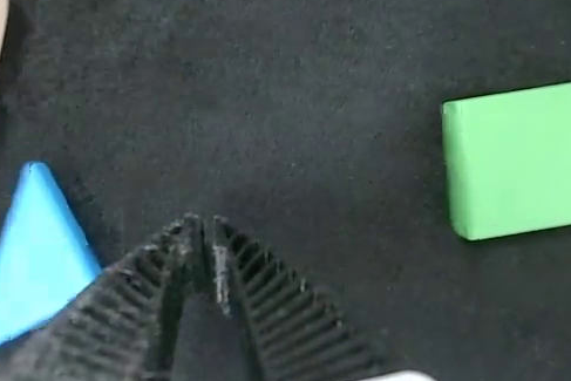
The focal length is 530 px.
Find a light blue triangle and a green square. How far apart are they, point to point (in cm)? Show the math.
Light blue triangle: pixel (29, 260), depth ≈ 12.5 cm
Green square: pixel (523, 161), depth ≈ 13.1 cm
Offset in the image plane ≈ 12.1 cm
Depth offset = 13.1 - 12.5 = 0.6 cm
Distance = √(offset in the image plane² + depth offset²) = √(12.1² + 0.6²) = 12.1 cm
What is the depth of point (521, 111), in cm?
13.0
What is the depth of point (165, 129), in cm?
13.3
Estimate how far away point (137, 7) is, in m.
0.130
